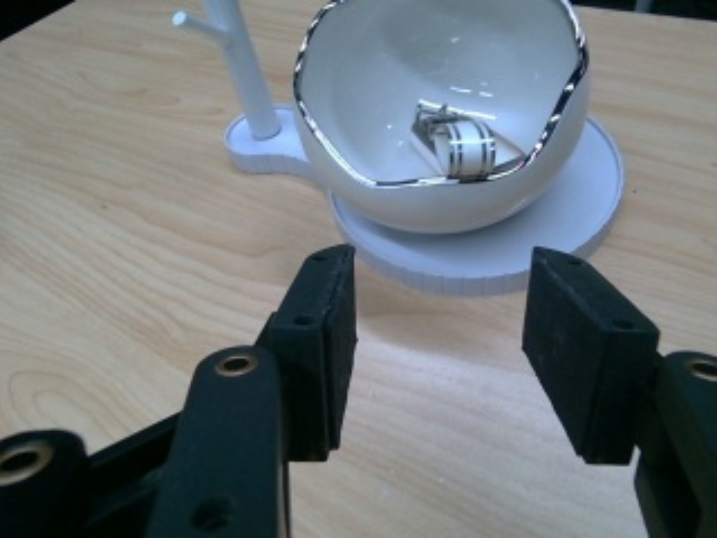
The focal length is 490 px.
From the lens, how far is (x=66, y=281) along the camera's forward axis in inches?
11.91

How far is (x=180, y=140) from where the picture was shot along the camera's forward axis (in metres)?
0.38

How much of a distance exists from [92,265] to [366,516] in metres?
0.22

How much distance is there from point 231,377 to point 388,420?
15.3cm

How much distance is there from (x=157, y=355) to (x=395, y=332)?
0.12 meters

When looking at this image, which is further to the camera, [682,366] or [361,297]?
[361,297]

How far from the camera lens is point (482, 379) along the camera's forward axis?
8.35 inches

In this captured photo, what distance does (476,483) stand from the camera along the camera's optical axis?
0.614 feet

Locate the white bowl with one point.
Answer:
(377, 169)

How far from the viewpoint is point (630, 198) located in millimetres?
259

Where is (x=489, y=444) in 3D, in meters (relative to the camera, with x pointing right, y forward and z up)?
(0.054, 0.195, -0.072)

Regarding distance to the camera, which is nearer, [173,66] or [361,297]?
[361,297]

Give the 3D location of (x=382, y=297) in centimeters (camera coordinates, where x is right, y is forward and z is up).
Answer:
(1.3, 25.0, -1.4)

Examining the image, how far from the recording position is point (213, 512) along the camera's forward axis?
1.99 inches

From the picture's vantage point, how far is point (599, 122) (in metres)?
0.30

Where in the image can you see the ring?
[460, 146]

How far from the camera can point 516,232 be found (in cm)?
24.2

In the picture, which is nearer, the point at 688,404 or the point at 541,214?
the point at 688,404

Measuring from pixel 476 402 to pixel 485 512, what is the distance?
4.4 cm
